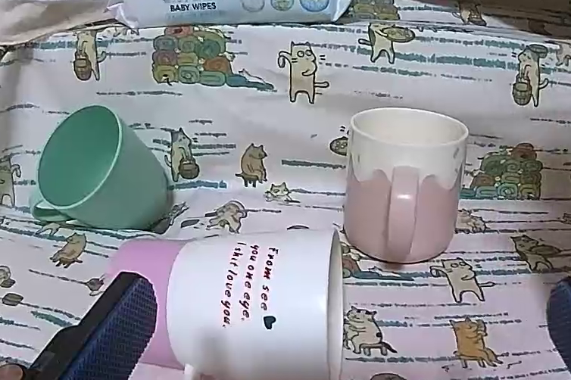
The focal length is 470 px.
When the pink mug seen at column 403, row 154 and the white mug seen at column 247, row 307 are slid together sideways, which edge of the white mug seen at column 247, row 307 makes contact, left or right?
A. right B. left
A.

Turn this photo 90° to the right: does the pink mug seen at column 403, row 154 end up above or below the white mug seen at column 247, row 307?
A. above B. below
B.

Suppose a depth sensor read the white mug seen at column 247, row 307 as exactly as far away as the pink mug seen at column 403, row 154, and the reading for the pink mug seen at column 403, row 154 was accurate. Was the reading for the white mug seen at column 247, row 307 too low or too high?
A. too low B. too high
B.

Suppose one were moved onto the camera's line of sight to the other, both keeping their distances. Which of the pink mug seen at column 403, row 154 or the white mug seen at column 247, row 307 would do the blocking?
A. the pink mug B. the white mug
B.

